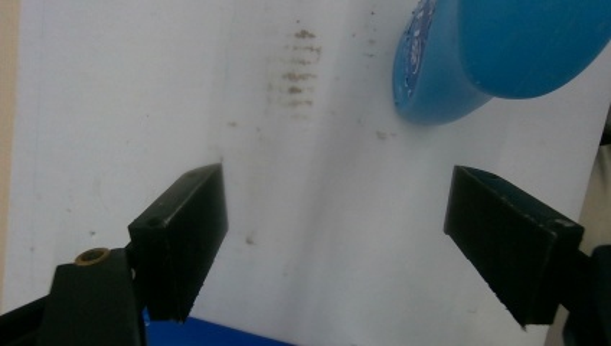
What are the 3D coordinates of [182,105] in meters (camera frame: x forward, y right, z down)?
(0.272, -0.108, -0.059)

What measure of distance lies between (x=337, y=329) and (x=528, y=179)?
0.651 ft

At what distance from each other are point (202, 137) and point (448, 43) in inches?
8.32

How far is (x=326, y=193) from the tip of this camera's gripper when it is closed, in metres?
0.150

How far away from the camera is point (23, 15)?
0.932 feet

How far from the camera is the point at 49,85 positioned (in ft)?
0.940

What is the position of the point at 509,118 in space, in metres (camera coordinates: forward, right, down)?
(0.241, 0.158, -0.042)

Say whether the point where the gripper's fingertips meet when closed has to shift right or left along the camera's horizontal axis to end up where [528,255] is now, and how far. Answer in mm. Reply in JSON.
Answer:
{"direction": "right", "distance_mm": 41}

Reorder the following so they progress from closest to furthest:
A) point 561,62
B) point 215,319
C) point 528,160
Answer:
1. point 561,62
2. point 528,160
3. point 215,319

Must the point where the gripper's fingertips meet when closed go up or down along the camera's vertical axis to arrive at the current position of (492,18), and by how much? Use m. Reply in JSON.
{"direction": "up", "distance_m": 0.055}

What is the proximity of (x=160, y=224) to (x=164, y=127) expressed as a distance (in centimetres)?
23.2

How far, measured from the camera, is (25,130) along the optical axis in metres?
0.293

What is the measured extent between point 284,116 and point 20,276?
30.7 centimetres

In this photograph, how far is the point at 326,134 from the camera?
0.850 feet

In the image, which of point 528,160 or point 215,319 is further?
point 215,319

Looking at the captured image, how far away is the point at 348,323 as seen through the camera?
10.64 inches

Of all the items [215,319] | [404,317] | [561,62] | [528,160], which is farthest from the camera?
[215,319]

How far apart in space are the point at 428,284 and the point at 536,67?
0.206m

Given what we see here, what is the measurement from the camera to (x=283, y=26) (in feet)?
0.840

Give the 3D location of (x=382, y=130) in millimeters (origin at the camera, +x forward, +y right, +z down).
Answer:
(253, 62, -35)

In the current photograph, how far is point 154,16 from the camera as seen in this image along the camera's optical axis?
0.882 ft

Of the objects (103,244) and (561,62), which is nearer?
(561,62)

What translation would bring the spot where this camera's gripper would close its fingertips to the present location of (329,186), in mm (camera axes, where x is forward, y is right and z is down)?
(149, 10, 4)

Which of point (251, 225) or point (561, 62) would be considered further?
point (251, 225)

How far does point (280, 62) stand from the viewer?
0.849ft

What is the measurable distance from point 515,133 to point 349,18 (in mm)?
158

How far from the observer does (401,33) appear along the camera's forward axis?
245 mm
